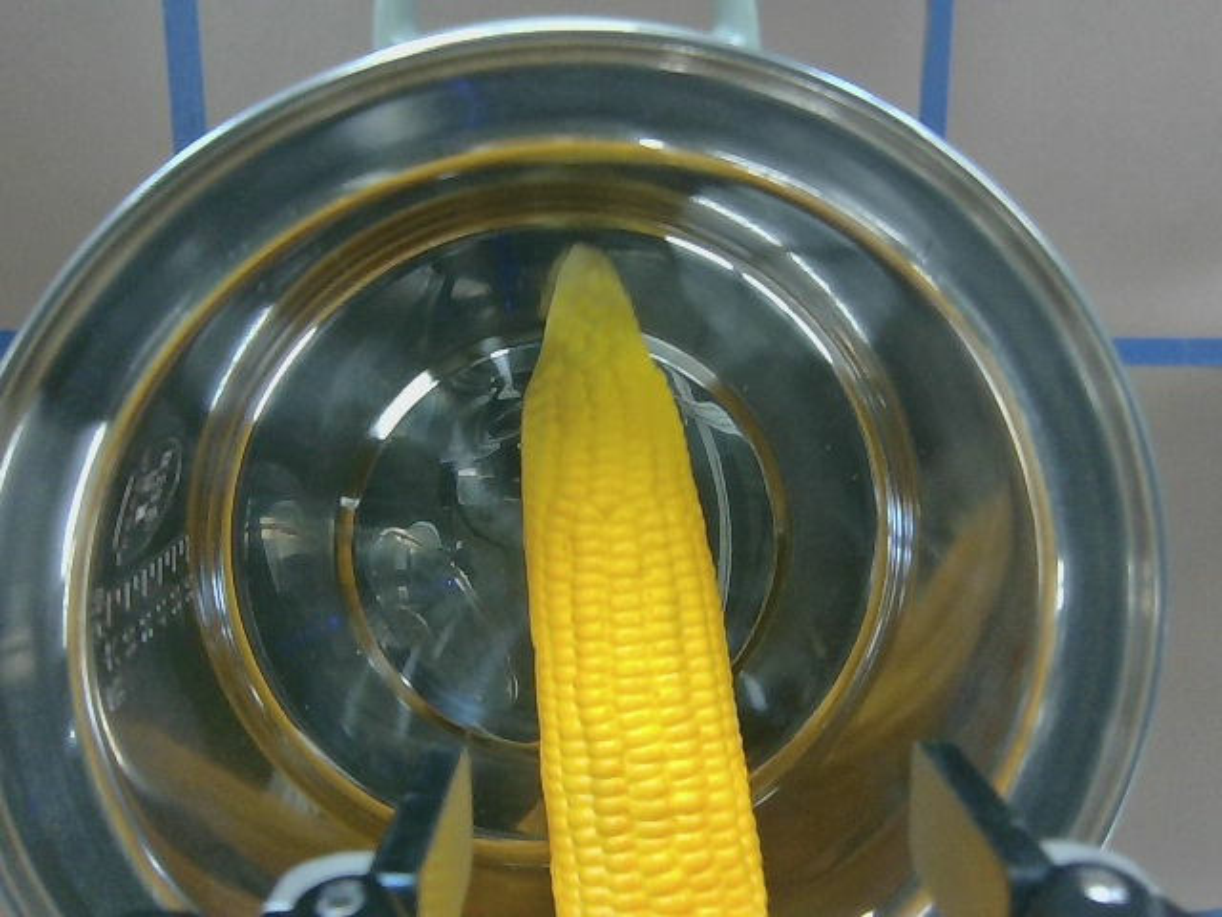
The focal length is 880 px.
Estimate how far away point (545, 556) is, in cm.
21.0
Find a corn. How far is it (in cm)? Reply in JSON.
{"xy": [621, 575], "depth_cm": 20.5}
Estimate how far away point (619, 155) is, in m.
0.171
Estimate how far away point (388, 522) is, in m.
0.273
